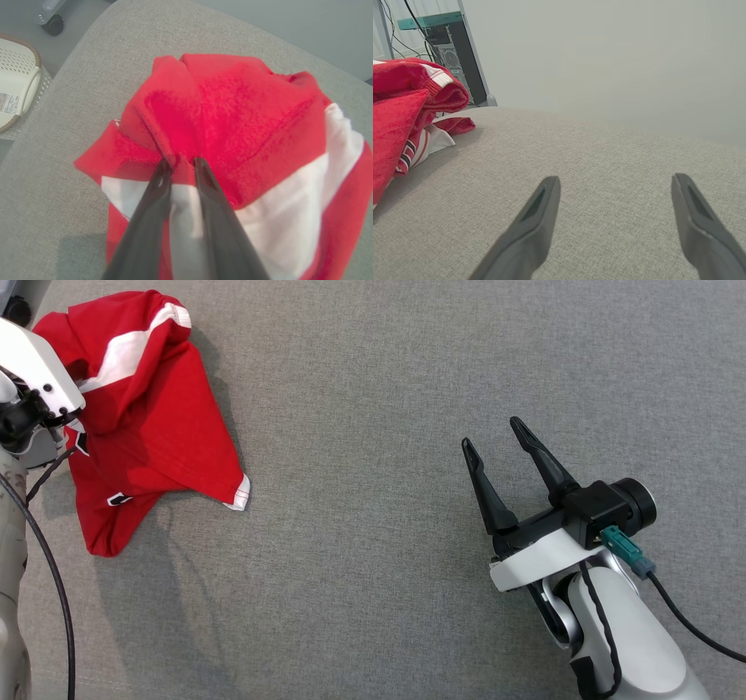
Distance, the spot at pixel (384, 37) to the spot at pixel (663, 25)? Give it in cm. Return JSON. Answer: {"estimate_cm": 142.5}
I'm trying to tell which is farther from the camera, the spot at pixel (663, 25) or the spot at pixel (517, 158). Return JSON. Answer: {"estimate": "spot at pixel (663, 25)"}
As seen in the photo, which lies farther from the camera: the spot at pixel (665, 77) or the spot at pixel (532, 133)? Return JSON. Answer: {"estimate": "spot at pixel (665, 77)"}
Which is closer to where the photo was taken from, the spot at pixel (384, 37) or the spot at pixel (685, 191)? Return JSON. Answer: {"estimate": "spot at pixel (685, 191)"}
